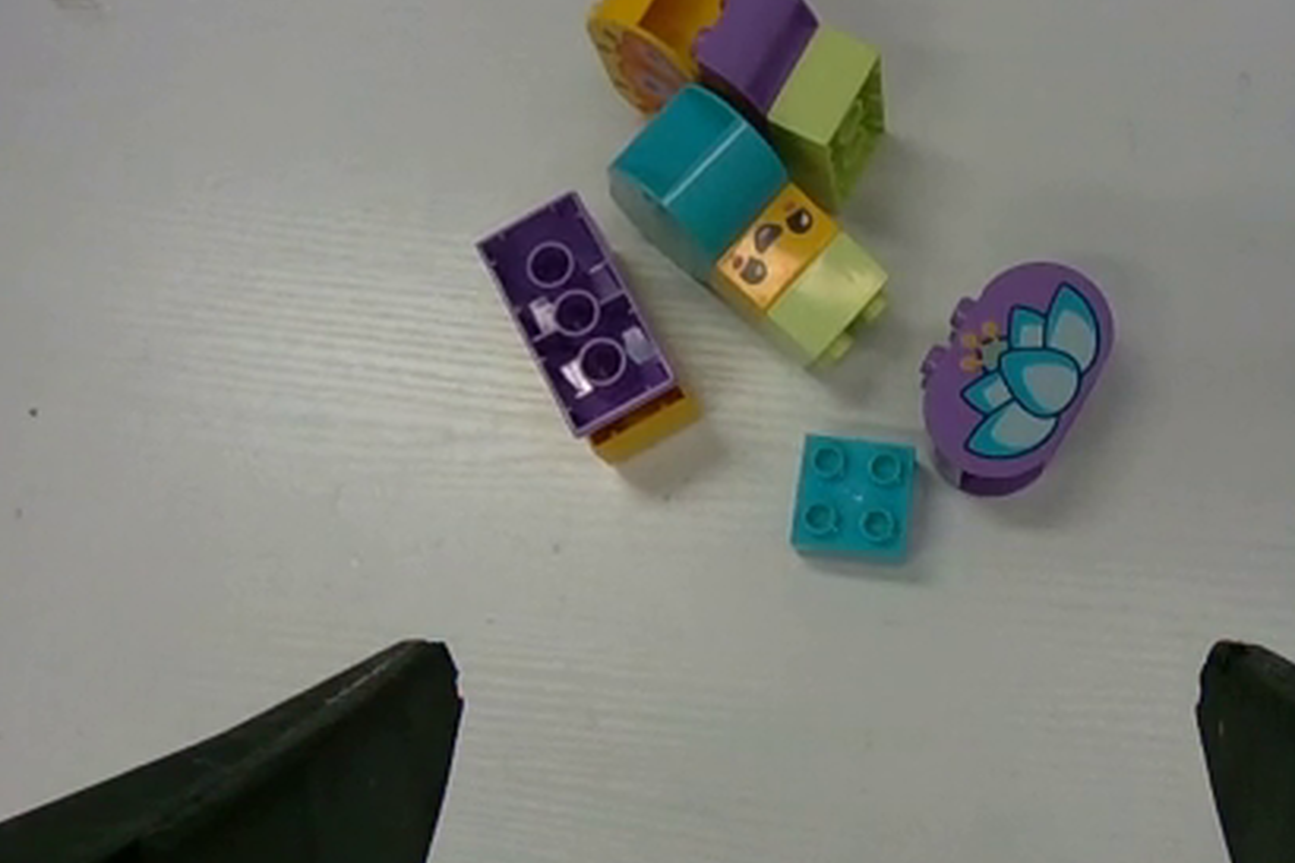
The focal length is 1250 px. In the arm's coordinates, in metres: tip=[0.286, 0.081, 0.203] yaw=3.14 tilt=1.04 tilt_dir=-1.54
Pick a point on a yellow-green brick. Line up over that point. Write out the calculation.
Yellow-green brick: at (825, 121)
Spot straight below the gripper: (884, 705)
Gap right in the picture ≈ -0.011 m
Gap up in the picture ≈ 0.154 m
Picture right, in the arm's axes = (cos(yaw), sin(yaw)) = (cos(3.14), sin(3.14)) = (-1.000, 0.002)
Picture up, in the arm's axes = (-sin(yaw), cos(yaw)) = (-0.002, -1.000)
Move = gap right * picture right + gap up * picture up = -0.011 * (-1.000, 0.002) + 0.154 * (-0.002, -1.000) = (0.011, -0.154) m
New position = tip + move = (0.286, 0.081) + (0.011, -0.154) = (0.297, -0.073) m
Length of the move = sqrt(0.011^2 + (-0.154)^2) = 0.154 m
Lined up before moving (within 0.02 m)? 0.154 >= 0.02, so no
